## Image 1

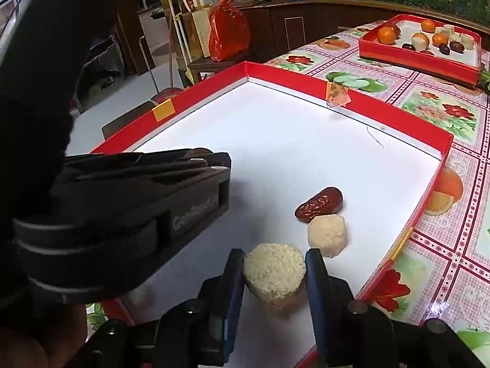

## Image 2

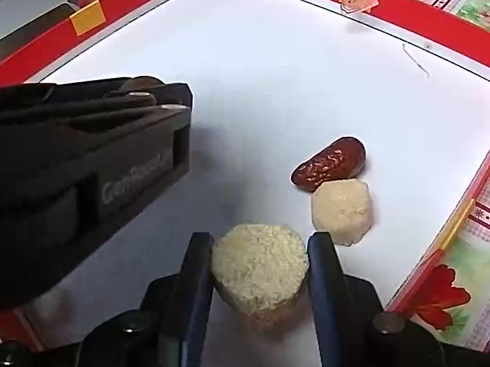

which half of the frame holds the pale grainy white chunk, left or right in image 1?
Right.
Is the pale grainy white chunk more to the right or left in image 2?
Right.
